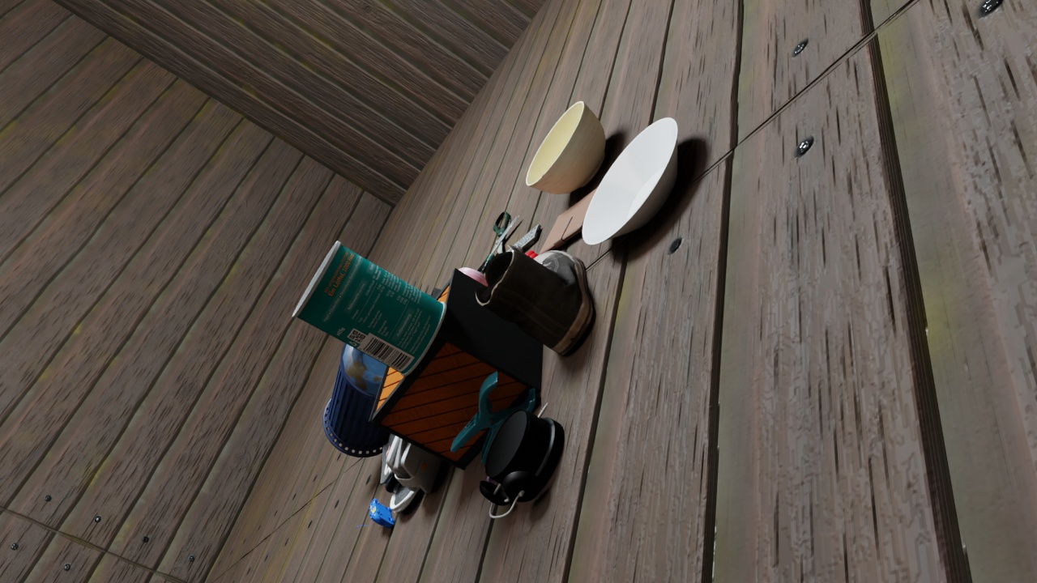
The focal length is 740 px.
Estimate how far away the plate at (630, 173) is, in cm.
88.3
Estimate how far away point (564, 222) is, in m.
1.081
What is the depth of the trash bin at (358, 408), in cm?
123.3
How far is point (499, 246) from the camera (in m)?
1.438
